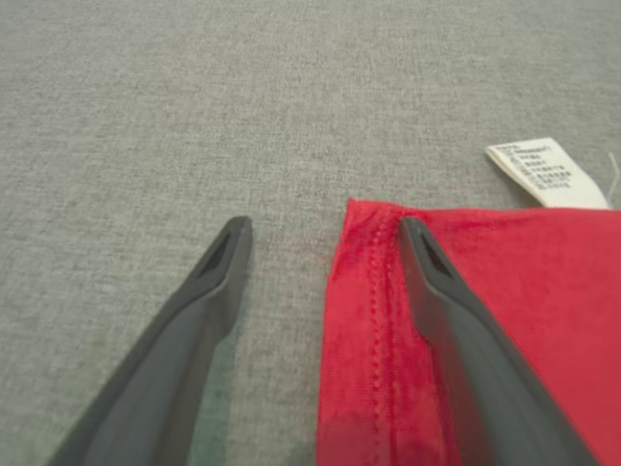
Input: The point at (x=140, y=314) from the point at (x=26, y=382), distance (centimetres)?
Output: Looks like 3.0 cm.
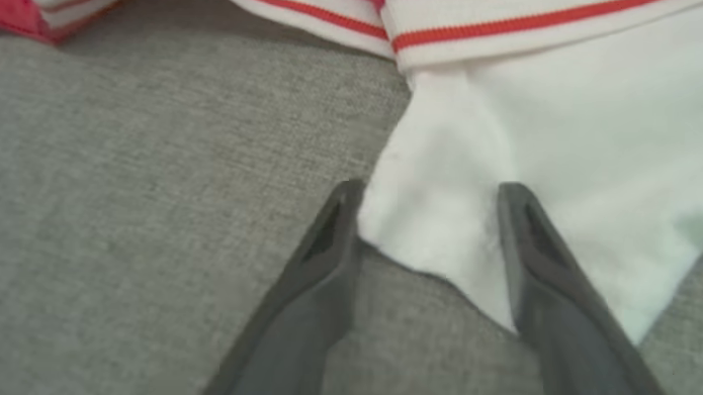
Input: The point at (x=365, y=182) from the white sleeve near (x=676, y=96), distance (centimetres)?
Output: Looks like 6.3 cm.
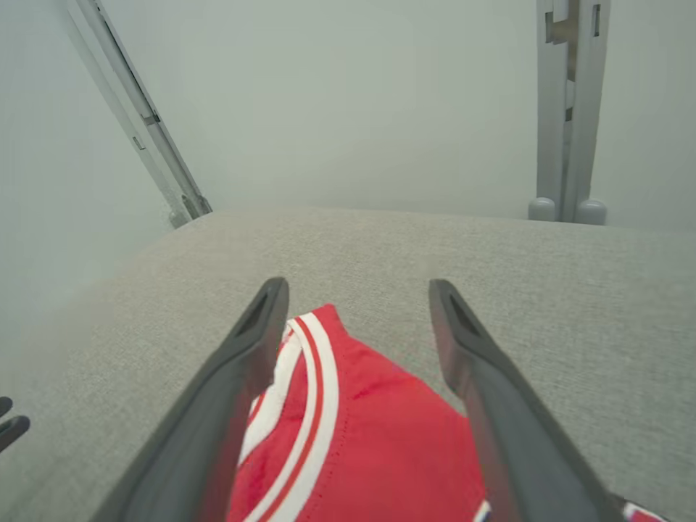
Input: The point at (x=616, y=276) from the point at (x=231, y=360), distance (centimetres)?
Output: Looks like 28.1 cm.
